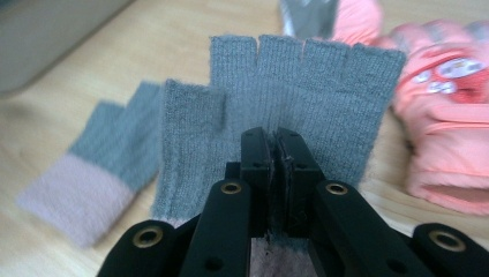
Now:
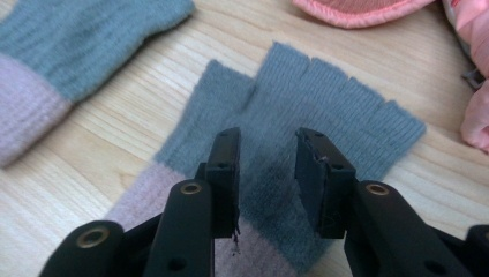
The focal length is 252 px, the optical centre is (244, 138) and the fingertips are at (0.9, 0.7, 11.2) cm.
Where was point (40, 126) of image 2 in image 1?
[118, 212]
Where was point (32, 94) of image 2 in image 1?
[112, 190]
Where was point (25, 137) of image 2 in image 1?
[110, 222]
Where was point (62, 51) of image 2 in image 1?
[128, 155]
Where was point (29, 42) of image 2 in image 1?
[102, 150]
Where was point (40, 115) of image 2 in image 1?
[118, 205]
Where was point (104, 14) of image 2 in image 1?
[150, 124]
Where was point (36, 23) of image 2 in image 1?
[104, 136]
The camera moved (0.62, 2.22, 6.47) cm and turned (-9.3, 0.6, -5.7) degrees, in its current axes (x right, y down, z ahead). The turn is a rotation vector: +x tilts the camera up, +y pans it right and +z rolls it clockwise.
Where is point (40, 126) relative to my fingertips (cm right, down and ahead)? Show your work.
Match in image 1: (118, 212)
Lens distortion: small
With the camera's turn undone = (118, 212) rotated by (9.3, -0.6, 5.7) degrees = (114, 157)
Disparity in x = 114 − 40 = 74 px
Pixels from centre = 114 − 244 = -130 px
Depth = (focal length × move right − pixels from centre × move ahead) / disparity = (252 × 0.62 − (-130) × 6.47) / 74 = (156.24 − (-841.1)) / 74 = 997.34 / 74 = 13.5 cm
Right of the camera = (x − centre x) × depth / focal length = (40 − 244) × 13.5 / 252 = -10.9 cm
Down from the camera = (y − centre y) × depth / focal length = (126 − 138) × 13.5 / 252 = -0.6 cm
From the fingertips = (right, down, depth) − fingertips = (-10.9, -0.6, 13.5) − (0.9, 0.7, 11.2) = (-11.8, -1.3, 2.3) cm
Would closing now pinch that exact spot? no
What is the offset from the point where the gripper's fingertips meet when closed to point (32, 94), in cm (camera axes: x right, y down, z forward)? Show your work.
Match in image 1: (112, 190)
Lens distortion: small
With the camera's turn undone = (112, 190) rotated by (9.3, -0.6, 5.7) degrees = (108, 135)
Disparity in x = 108 − 32 = 76 px
Pixels from centre = 108 − 244 = -136 px
Depth = (focal length × move right − pixels from centre × move ahead) / disparity = (252 × 0.62 − (-136) × 6.47) / 76 = (156.24 − (-879.92)) / 76 = 1036.16 / 76 = 13.6 cm
Right of the camera = (x − centre x) × depth / focal length = (32 − 244) × 13.6 / 252 = -11.4 cm
Down from the camera = (y − centre y) × depth / focal length = (94 − 138) × 13.6 / 252 = -2.4 cm
From the fingertips = (right, down, depth) − fingertips = (-11.4, -2.4, 13.6) − (0.9, 0.7, 11.2) = (-12.3, -3.1, 2.4) cm
Would closing now pinch that exact spot? no
